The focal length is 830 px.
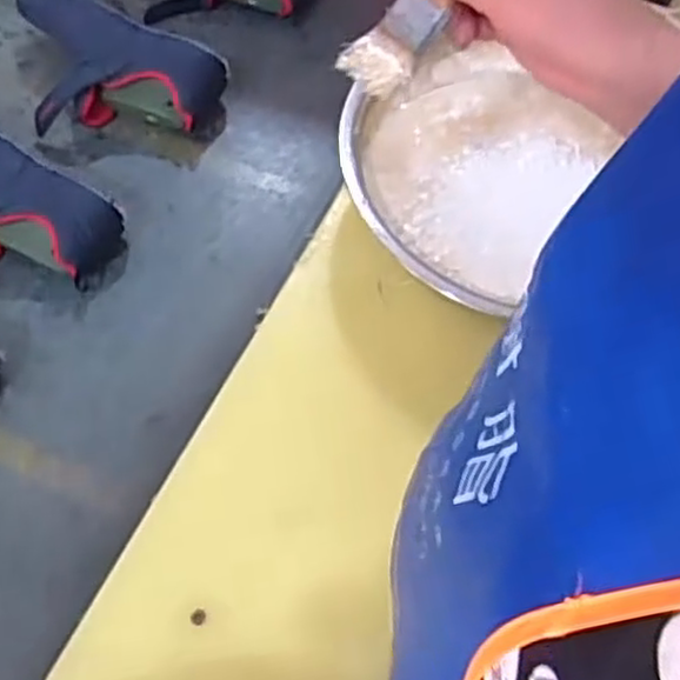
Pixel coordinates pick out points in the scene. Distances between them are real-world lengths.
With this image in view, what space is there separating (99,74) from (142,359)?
1.001 feet

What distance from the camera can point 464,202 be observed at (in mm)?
753

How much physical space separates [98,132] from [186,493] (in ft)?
1.460

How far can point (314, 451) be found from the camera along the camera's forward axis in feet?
2.213

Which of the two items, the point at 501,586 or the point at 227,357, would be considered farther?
the point at 227,357

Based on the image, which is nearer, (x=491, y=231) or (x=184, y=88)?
(x=491, y=231)

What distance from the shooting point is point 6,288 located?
788mm

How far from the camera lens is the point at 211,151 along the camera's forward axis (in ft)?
2.891

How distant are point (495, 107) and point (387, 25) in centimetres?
33.9

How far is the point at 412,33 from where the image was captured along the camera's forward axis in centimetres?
47.0

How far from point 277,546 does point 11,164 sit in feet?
1.396

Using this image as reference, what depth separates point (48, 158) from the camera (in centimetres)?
87.2

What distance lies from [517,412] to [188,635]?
1.302ft

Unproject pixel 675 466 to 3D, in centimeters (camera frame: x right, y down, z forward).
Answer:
(8.2, 3.1, 20.8)

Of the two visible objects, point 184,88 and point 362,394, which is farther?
point 184,88

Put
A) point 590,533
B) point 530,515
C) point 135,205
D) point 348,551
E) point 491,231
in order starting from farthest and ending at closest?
point 135,205 > point 491,231 > point 348,551 > point 530,515 > point 590,533

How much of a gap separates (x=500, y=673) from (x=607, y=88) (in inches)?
12.52

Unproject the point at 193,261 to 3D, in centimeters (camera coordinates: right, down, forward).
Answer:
(-14.4, -7.7, 81.1)

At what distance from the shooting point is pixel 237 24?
3.179 ft

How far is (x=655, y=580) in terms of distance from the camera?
0.203m

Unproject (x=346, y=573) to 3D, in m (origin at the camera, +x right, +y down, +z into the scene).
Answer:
(0.004, 0.180, 0.643)

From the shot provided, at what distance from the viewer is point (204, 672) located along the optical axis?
23.33 inches

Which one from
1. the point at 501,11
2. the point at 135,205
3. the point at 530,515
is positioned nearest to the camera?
the point at 530,515
